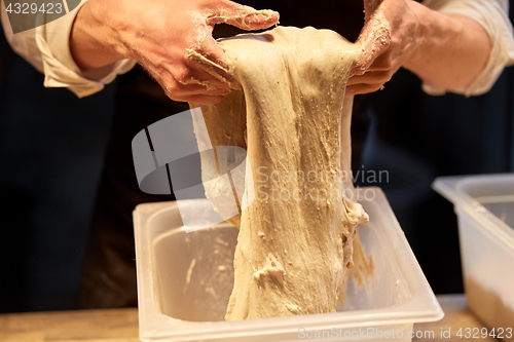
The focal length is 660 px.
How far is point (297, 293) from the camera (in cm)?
60.0
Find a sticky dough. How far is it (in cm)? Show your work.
Location: (293, 146)
Endpoints: (289, 29), (291, 314)
Size in pixels = √((291 − 289)² + (314 − 29)²) = 285 px
True size ≈ 25.7 cm
Distance from the camera = focal length × true size / size in pixels = 660 × 25.7 / 285 = 59.5 cm
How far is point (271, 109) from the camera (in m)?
0.572
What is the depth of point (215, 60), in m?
0.555
